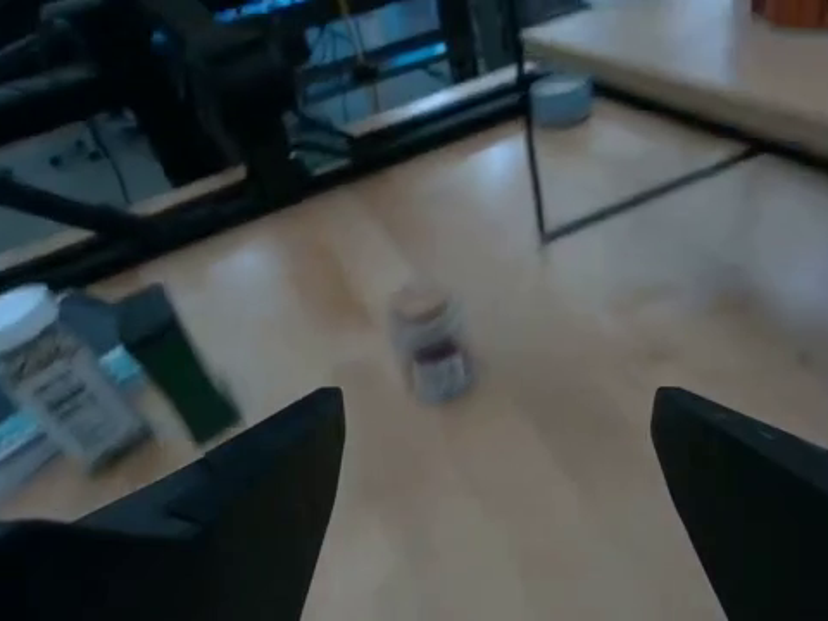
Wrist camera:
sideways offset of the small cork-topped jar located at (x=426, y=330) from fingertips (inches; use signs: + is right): -0.8
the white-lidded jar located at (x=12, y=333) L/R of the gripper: left
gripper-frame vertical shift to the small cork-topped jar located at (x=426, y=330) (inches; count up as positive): -2.2
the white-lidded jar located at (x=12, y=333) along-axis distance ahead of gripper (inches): 6.4
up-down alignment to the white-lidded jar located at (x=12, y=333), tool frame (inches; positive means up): -2.1
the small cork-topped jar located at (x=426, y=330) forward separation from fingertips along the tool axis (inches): 6.9
